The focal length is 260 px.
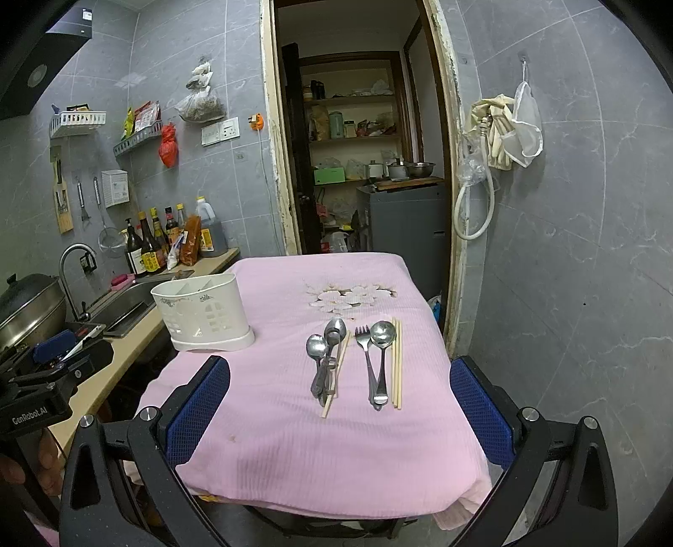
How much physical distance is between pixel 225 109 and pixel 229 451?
1.097m

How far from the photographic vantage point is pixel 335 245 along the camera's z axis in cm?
192.3

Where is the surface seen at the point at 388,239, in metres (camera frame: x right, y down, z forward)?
(0.272, -0.241, 1.385)

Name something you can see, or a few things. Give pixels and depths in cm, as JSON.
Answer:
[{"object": "pink-clothed table", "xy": [294, 429], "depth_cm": 24.6}, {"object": "hanging hose", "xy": [475, 211], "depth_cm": 91.8}, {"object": "fork", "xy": [363, 339], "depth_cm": 40.8}, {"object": "white utensil holder", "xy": [201, 312], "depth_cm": 39.3}]

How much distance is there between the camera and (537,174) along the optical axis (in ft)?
1.795

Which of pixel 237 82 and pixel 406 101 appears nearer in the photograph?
pixel 237 82

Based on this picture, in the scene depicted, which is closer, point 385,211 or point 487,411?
point 487,411

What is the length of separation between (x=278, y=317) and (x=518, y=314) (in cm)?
80.6

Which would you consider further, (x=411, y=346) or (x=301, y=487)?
(x=411, y=346)

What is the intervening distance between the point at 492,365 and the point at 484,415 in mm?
1127

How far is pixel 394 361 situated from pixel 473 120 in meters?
0.878

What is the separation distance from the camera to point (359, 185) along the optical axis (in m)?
2.157

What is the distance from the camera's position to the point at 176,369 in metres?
0.380

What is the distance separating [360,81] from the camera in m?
1.775

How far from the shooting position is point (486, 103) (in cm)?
60.4

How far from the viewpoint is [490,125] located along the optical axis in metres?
0.636

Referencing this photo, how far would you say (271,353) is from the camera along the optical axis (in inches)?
16.33

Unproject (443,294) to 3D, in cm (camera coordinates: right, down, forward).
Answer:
(53.6, 5.6, 124.7)
